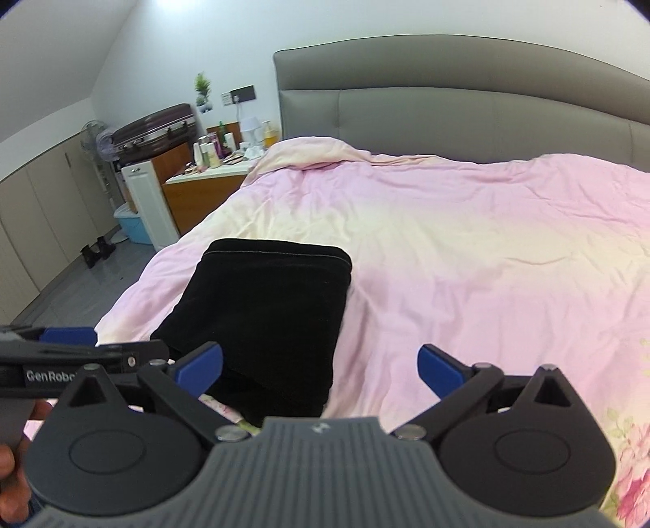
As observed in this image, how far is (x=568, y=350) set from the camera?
33.3cm

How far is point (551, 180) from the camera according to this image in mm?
661

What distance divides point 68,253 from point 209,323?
8.236 ft

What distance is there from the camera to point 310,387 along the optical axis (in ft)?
1.12

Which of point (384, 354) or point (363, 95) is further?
point (363, 95)

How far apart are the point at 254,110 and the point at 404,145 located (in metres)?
0.84

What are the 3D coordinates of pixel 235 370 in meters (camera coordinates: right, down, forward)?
(-0.116, 0.123, 0.361)

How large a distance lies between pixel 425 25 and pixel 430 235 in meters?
1.01

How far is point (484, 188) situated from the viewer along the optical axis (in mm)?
717

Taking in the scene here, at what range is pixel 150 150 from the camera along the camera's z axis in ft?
4.41

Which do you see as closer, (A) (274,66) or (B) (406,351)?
(B) (406,351)

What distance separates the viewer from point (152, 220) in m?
1.58

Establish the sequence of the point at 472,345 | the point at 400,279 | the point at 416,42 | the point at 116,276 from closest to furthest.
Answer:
the point at 472,345 → the point at 400,279 → the point at 416,42 → the point at 116,276

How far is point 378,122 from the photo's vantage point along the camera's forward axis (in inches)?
41.49

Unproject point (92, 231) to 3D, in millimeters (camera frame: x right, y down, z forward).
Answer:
(-2052, -371, 2037)

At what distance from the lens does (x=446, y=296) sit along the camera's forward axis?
1.488 feet

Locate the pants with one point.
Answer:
(264, 317)

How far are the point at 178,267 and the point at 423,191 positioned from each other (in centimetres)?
62.0
